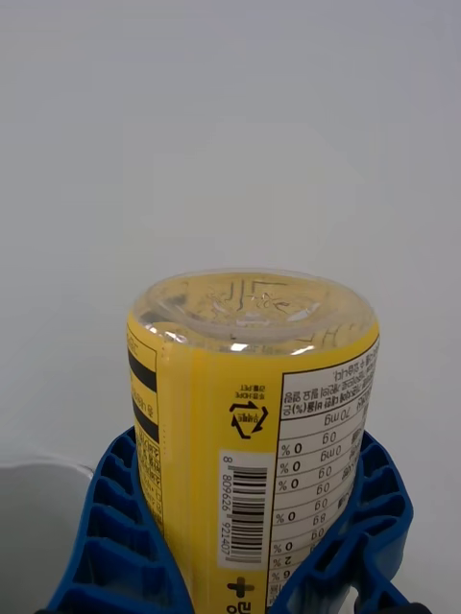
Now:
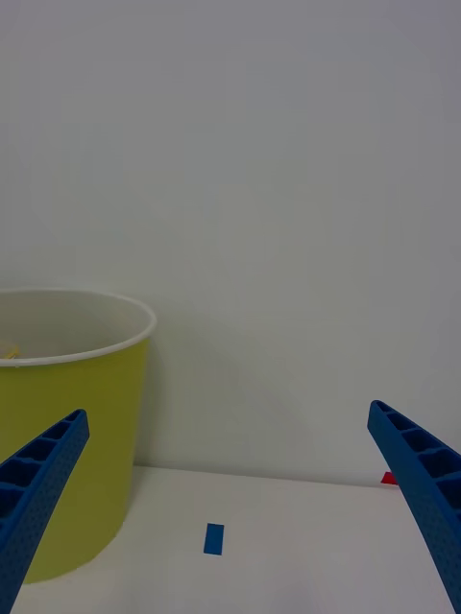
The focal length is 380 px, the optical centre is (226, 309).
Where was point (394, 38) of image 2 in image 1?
out of view
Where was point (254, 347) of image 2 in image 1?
out of view
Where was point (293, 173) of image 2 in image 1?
out of view
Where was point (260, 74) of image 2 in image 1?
out of view
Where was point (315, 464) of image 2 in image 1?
out of view
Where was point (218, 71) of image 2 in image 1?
out of view
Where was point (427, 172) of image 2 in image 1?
out of view
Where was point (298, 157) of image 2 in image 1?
out of view
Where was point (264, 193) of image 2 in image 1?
out of view
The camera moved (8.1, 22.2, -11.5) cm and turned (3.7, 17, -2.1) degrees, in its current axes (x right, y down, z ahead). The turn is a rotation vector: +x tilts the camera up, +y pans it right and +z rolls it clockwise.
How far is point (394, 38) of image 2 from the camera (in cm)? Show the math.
Same point in image 1: out of view, so can't triangulate
Depth by eye ≈ 35.1 cm
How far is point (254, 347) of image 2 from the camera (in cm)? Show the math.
Same point in image 1: out of view, so can't triangulate
Depth by eye ≈ 45.6 cm
